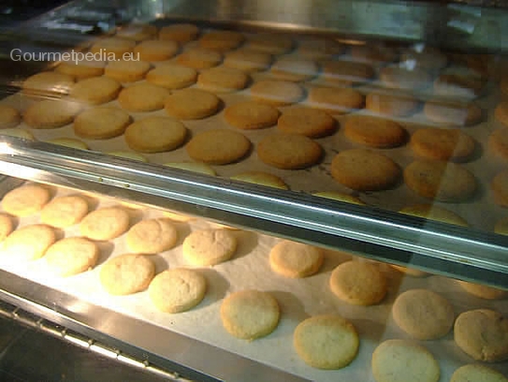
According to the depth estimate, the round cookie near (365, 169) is 0.515 metres from the camera.
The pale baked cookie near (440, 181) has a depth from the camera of 0.491 metres.
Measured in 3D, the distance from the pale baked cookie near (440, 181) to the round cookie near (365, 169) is 0.055 metres.
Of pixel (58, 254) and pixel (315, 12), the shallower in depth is pixel (58, 254).
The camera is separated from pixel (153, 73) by 0.652 metres.
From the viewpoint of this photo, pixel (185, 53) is 0.681 metres away.
